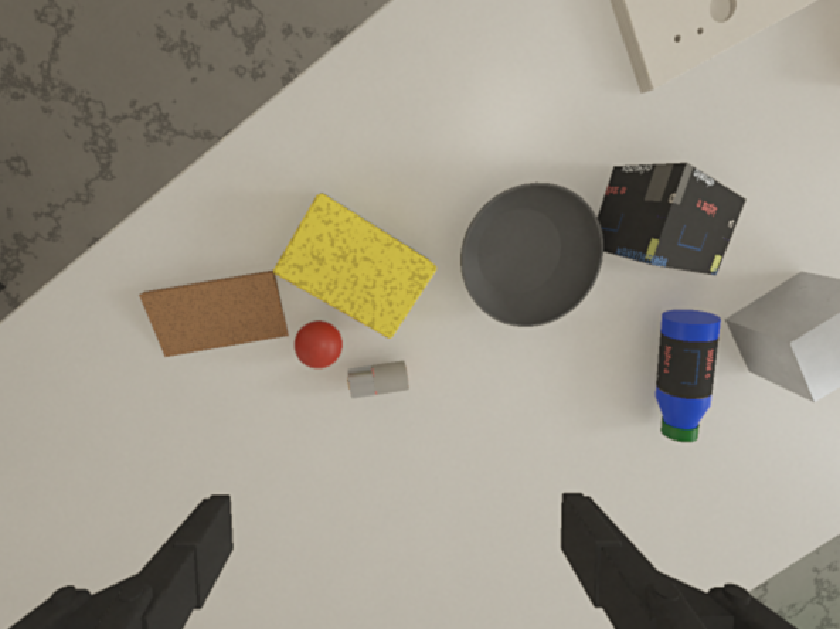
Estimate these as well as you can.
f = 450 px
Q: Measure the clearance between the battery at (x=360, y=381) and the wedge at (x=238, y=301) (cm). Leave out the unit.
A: 6
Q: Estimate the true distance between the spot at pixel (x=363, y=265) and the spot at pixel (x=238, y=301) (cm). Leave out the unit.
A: 11
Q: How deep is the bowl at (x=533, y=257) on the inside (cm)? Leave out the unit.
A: 3
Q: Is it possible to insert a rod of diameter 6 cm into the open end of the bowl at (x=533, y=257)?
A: Yep
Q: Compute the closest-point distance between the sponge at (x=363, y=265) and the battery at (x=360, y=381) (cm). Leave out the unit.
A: 3
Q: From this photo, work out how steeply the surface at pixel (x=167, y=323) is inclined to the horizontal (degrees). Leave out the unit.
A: 11
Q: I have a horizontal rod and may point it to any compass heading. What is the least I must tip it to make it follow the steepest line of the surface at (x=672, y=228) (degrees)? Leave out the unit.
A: 33
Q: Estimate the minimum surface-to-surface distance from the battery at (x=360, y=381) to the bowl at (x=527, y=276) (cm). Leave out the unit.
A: 8
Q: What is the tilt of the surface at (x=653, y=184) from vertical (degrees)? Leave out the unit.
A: 0
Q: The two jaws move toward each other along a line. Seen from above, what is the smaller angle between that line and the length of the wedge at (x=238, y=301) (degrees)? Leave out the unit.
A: 8
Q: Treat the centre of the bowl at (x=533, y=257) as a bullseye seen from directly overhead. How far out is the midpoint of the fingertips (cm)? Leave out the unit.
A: 14
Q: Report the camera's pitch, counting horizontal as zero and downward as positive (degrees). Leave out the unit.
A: 71
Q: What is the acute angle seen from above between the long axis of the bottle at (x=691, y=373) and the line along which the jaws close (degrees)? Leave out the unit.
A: 86
